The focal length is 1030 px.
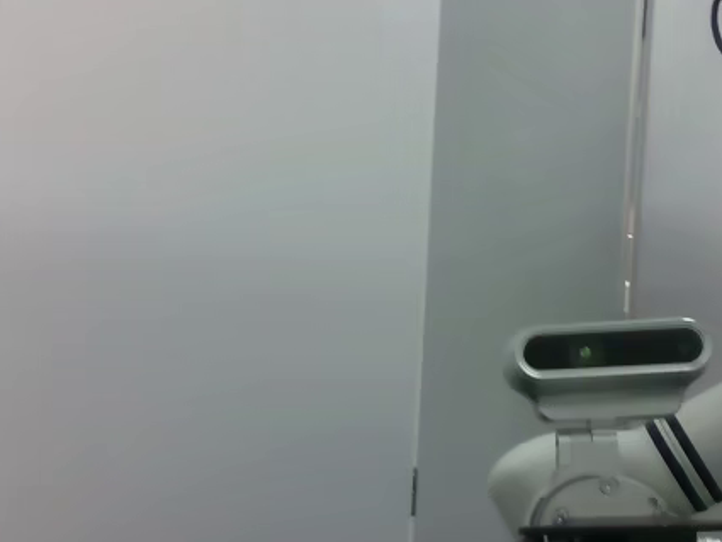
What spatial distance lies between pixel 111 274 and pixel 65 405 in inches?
4.56

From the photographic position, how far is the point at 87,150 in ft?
2.821

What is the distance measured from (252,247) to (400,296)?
0.427 ft

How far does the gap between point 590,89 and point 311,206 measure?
0.877 ft

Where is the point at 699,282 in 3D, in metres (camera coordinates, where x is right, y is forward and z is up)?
(0.311, 0.954, -0.011)

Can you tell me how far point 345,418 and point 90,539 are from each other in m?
0.236

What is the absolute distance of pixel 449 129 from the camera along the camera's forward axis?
0.907 m

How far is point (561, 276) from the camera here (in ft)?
2.973

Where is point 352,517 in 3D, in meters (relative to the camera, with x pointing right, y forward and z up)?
(-0.007, 0.868, -0.209)

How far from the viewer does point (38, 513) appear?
0.863m

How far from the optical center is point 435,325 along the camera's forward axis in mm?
890

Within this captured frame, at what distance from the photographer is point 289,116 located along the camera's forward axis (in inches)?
33.91

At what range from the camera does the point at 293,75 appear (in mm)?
861

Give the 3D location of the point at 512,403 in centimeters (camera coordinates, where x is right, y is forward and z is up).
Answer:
(13.1, 89.2, -11.5)

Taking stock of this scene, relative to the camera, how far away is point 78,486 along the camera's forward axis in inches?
34.01

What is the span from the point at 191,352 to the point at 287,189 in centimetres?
15.8

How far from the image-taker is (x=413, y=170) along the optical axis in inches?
34.13

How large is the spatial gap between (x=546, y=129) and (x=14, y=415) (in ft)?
1.683
